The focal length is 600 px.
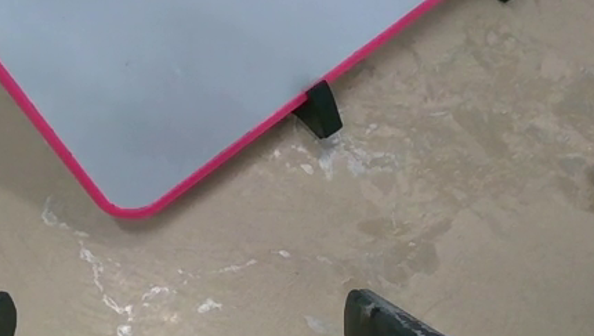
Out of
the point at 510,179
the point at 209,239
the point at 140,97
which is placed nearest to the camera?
the point at 140,97

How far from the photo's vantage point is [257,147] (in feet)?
1.169

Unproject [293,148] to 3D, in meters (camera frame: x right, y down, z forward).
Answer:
(-0.004, -0.011, 0.359)

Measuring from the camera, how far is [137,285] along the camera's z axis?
32.2 cm

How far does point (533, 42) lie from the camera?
39.9 centimetres

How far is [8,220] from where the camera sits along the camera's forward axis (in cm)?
32.5

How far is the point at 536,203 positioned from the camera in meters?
0.363

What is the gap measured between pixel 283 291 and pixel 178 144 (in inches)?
3.93

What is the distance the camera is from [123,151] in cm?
29.5

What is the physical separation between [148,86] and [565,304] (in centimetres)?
25.5

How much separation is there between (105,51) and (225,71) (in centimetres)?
6.4

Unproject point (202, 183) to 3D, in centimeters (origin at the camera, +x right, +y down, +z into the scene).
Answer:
(-5.7, 0.9, 34.5)

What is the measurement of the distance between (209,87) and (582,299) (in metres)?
0.235

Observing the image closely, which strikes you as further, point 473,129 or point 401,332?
point 473,129

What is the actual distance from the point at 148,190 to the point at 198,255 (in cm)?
5.0

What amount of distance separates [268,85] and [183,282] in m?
0.119

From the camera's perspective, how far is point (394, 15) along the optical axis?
1.155 feet

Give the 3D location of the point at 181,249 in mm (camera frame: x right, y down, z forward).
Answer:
(-67, 46, 331)

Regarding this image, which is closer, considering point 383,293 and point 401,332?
point 401,332

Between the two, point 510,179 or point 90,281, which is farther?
point 510,179

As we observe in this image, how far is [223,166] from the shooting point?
0.350 metres

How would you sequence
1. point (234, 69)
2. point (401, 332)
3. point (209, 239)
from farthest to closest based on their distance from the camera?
1. point (209, 239)
2. point (234, 69)
3. point (401, 332)

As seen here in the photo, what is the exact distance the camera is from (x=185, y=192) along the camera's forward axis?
342 mm
